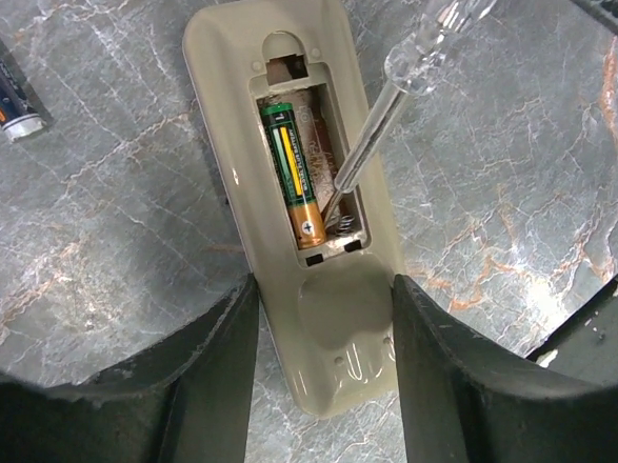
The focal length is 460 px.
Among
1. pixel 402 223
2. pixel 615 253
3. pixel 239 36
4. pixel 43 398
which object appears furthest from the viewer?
pixel 615 253

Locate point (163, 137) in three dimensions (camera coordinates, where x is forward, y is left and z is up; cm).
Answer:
(14.2, 4.4, 2.9)

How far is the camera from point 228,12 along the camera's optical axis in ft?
0.417

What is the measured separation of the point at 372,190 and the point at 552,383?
0.086 meters

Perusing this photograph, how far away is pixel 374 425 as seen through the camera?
0.174 m

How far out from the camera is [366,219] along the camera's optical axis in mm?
143

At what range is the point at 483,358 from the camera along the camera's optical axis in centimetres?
8.1

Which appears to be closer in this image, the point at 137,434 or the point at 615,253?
the point at 137,434

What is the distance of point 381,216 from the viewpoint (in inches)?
5.66

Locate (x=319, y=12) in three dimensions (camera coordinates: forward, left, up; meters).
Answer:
(0.132, -0.003, 0.064)

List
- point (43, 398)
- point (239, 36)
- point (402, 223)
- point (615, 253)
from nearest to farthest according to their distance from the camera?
point (43, 398)
point (239, 36)
point (402, 223)
point (615, 253)

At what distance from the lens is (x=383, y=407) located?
17.4 centimetres

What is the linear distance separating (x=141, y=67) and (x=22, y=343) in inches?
3.52

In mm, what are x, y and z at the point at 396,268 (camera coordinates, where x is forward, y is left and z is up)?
(146, -28, -12)

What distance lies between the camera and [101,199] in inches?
5.49

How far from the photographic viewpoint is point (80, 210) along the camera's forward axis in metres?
0.138

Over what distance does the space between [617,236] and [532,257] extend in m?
0.048

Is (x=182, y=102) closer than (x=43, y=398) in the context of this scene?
No

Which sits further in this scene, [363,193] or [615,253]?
[615,253]

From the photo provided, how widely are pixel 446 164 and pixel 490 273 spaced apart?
4.8 cm

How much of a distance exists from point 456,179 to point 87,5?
13.3cm

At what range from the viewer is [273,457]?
6.46 inches

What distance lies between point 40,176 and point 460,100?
0.467 feet
